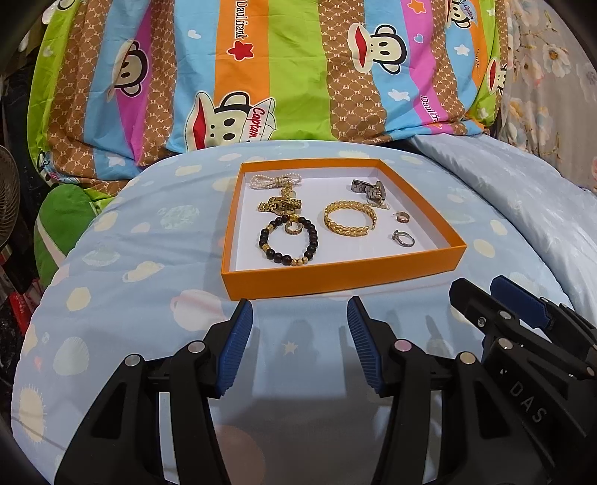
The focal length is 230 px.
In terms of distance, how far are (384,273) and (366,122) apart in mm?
445

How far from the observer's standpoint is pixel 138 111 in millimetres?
434

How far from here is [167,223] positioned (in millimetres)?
241

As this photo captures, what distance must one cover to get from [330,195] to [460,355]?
24.9cm

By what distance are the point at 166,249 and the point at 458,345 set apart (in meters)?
0.275

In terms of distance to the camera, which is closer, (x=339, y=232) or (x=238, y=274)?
(x=238, y=274)

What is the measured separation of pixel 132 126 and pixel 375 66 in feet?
2.261

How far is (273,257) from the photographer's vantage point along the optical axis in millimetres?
197

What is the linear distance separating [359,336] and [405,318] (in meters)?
0.078

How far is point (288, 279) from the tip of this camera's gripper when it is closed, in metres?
0.029

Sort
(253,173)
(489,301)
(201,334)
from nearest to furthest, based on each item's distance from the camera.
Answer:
(489,301) → (201,334) → (253,173)

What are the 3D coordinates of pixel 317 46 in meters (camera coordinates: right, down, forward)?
(0.051, -0.516, 0.439)

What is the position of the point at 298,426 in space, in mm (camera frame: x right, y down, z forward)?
(0, 103, 99)

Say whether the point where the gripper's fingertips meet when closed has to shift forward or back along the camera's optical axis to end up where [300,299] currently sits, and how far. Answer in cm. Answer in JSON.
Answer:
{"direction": "forward", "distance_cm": 3.7}

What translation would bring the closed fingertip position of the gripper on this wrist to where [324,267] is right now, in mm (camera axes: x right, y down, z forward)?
(18, -18, 23)

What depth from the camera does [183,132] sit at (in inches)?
17.19

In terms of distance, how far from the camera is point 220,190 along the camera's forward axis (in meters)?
0.297

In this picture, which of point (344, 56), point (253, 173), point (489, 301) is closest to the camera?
point (489, 301)

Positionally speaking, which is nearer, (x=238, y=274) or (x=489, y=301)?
(x=489, y=301)

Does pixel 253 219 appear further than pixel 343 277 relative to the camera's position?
Yes

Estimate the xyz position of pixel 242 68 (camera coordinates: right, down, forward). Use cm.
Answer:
(-13.3, -41.6, 41.8)

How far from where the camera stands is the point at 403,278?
0.577 feet

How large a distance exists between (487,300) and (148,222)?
332 mm

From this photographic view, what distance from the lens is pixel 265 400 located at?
11.1cm

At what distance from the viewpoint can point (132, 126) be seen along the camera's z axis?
1.434 feet

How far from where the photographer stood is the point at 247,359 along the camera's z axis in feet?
0.428

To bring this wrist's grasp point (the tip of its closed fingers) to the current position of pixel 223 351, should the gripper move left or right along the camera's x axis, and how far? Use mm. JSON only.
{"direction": "left", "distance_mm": 27}
